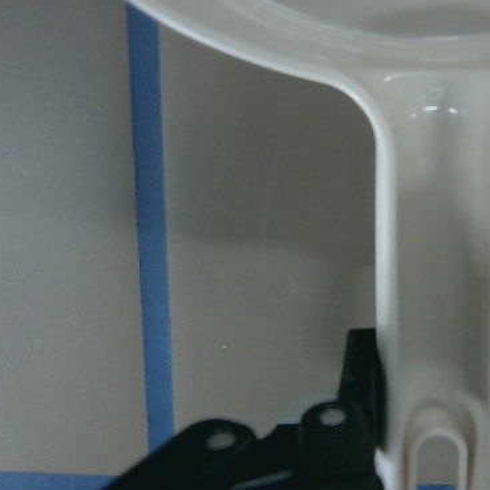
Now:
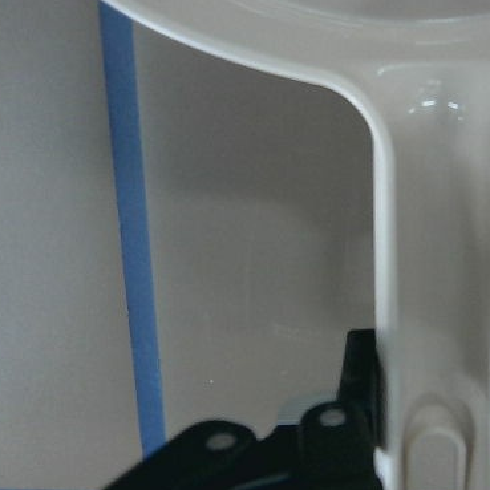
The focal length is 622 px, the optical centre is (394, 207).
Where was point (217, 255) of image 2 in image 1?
[234, 206]
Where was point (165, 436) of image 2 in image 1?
[172, 411]
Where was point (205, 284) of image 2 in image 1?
[220, 239]
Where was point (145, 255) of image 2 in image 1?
[159, 206]
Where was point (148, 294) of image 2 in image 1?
[160, 249]
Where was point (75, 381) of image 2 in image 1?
[79, 347]
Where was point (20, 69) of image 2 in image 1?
[42, 8]
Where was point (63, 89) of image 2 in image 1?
[84, 28]
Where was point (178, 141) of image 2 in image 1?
[198, 83]
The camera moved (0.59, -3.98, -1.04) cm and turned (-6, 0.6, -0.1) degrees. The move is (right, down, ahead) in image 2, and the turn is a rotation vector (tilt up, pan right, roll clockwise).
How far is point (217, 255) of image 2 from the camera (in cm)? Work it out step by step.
In image 1: (234, 206)
Lens distortion: small
With the camera's turn undone = (234, 206) rotated by (6, -0.6, 0.1) degrees = (226, 140)
Parallax in y = 140 - 255 = -115 px
Pixels from centre = 140 - 207 = -67 px
Depth = (focal length * move down - pixels from centre * move ahead) / parallax = (622 * (-3.98) - (-67) * (-1.04)) / (-115) = (-2475.56 - 69.68) / (-115) = -2545.24 / (-115) = 22.1 cm
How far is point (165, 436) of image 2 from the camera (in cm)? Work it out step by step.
In image 1: (172, 411)
Lens distortion: small
With the camera's turn undone = (172, 411) rotated by (6, -0.6, 0.1) degrees = (171, 341)
Parallax in y = 341 - 436 = -95 px
Pixels from centre = 341 - 207 = 134 px
Depth = (focal length * move down - pixels from centre * move ahead) / parallax = (622 * (-3.98) - 134 * (-1.04)) / (-95) = (-2475.56 - (-139.36)) / (-95) = -2336.2 / (-95) = 24.6 cm
